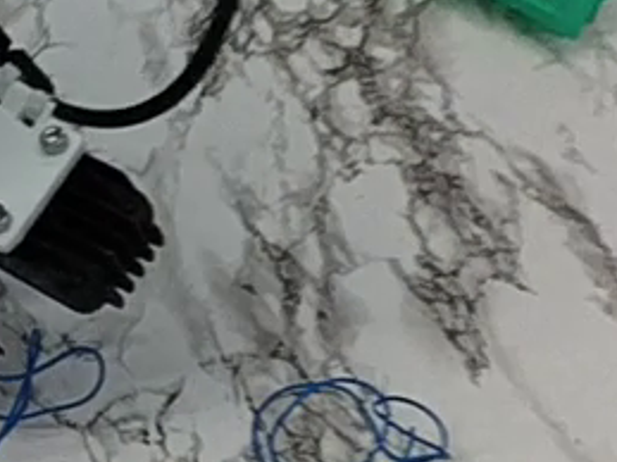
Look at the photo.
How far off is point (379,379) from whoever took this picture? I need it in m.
Its depth is about 0.364 metres.

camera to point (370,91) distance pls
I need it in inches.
17.8 inches.

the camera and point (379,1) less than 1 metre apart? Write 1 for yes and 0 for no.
1

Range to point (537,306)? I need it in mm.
Looks like 390 millimetres.

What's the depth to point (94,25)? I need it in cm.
Somewhere near 46.2 centimetres.

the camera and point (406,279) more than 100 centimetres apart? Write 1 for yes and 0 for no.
0

